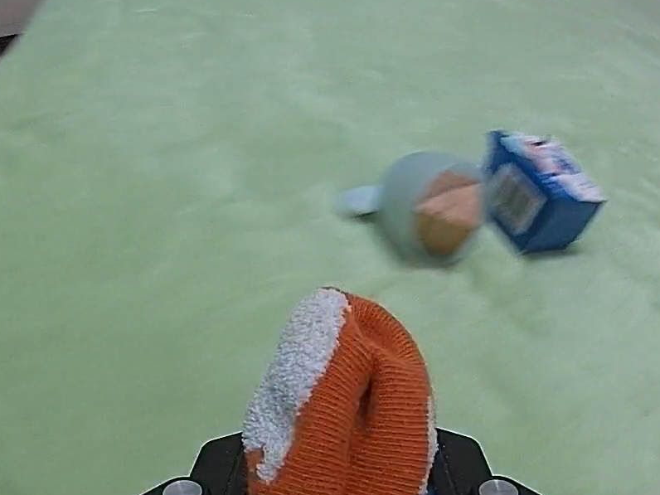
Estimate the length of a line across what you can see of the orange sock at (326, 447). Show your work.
Actual size ≈ 3.1 cm
Endpoints: (242, 444), (436, 451)
Size in pixels = sqrt((436 - 242)^2 + (451 - 444)^2) = 194 px
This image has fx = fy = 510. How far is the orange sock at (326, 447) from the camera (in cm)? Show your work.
Distance from the camera = focal length * actual size / size in pixels = 510 * 3.1 / 194 = 8.1 cm
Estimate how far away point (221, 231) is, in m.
0.265
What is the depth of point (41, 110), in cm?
32.4
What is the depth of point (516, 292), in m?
0.267
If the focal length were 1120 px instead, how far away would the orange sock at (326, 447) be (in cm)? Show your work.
Distance from the camera = focal length * actual size / size in pixels = 1120 * 3.1 / 194 = 17.9 cm
